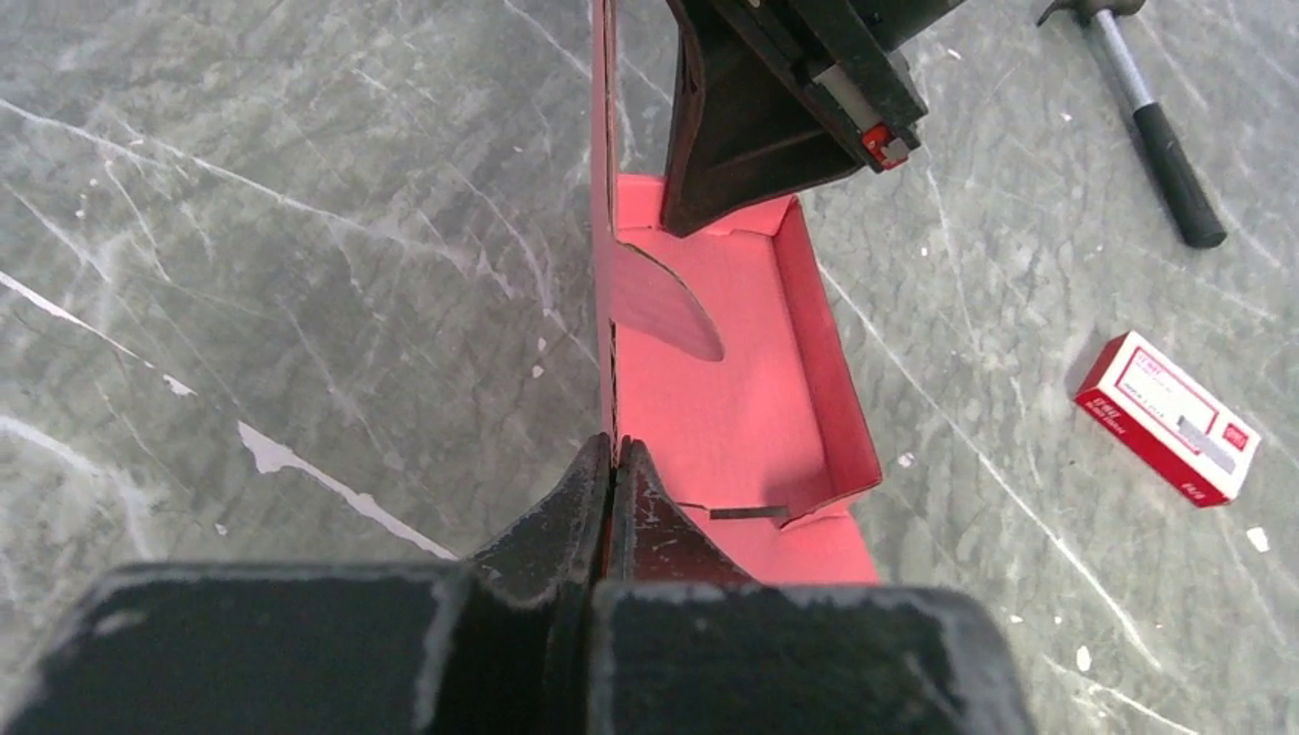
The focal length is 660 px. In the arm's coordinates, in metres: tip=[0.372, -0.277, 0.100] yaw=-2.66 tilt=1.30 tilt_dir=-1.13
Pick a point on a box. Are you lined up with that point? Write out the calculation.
Box: at (1157, 409)
Spot straight below the gripper: (591, 519)
Error right in the picture: about 0.230 m
Error up in the picture: about 0.052 m
Picture right, in the arm's axes = (cos(yaw), sin(yaw)) = (cos(-2.66), sin(-2.66)) = (-0.886, -0.463)
Picture up, in the arm's axes = (-sin(yaw), cos(yaw)) = (0.463, -0.886)
Move = error right * picture right + error up * picture up = 0.230 * (-0.886, -0.463) + 0.052 * (0.463, -0.886) = (-0.180, -0.153) m
Target = tip + move = (0.372, -0.277) + (-0.180, -0.153) = (0.192, -0.430) m
Length of the move = sqrt((-0.180)^2 + (-0.153)^2) = 0.236 m
Lined up (within 0.02 m)? 0.236 >= 0.02, so no
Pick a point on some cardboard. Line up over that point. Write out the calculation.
Cardboard: at (728, 391)
Spot straight below the gripper: (591, 519)
Error right in the picture: about 0.048 m
Error up in the picture: about 0.049 m
Picture right, in the arm's axes = (cos(yaw), sin(yaw)) = (cos(-2.66), sin(-2.66)) = (-0.886, -0.463)
Picture up, in the arm's axes = (-sin(yaw), cos(yaw)) = (0.463, -0.886)
Move = error right * picture right + error up * picture up = 0.048 * (-0.886, -0.463) + 0.049 * (0.463, -0.886) = (-0.020, -0.066) m
Target = tip + move = (0.372, -0.277) + (-0.020, -0.066) = (0.352, -0.343) m
Length of the move = sqrt((-0.020)^2 + (-0.066)^2) = 0.069 m
Lined up to begin with (within 0.02 m)? 0.069 >= 0.02, so no
